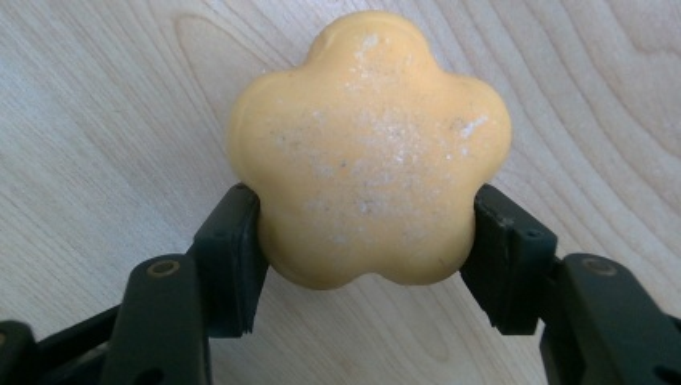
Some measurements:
The spot at pixel (481, 270) sits 82 mm from the camera.
The distance from the yellow flower-shaped soap seen at (370, 148) to the spot at pixel (481, 270) is 40 mm.
Between the spot at pixel (225, 270) and the spot at pixel (288, 299), the distance is 64 mm.
The vector from the spot at pixel (607, 81) to the spot at pixel (100, 145) has a length of 171 mm.
Looking through the camera, the spot at pixel (562, 342) is about 64 mm away.
In this photo, of the spot at pixel (225, 270) and the spot at pixel (100, 145), the more distant one is the spot at pixel (100, 145).
